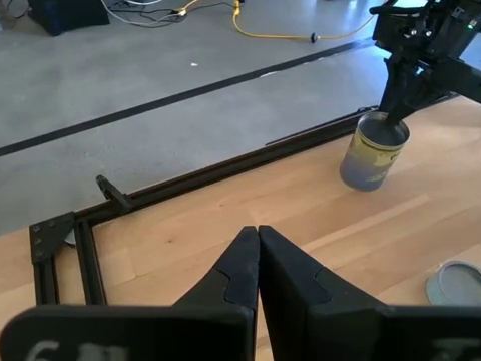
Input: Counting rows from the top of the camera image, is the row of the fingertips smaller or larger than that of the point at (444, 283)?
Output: smaller
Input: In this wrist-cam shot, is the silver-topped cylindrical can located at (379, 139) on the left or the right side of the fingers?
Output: right
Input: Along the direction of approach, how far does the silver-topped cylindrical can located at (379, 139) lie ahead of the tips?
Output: 0.328 metres
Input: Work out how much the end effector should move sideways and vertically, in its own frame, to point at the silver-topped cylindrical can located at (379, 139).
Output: 0.196 metres right, 0.037 metres down
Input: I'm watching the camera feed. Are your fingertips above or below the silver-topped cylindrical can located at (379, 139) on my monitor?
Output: below
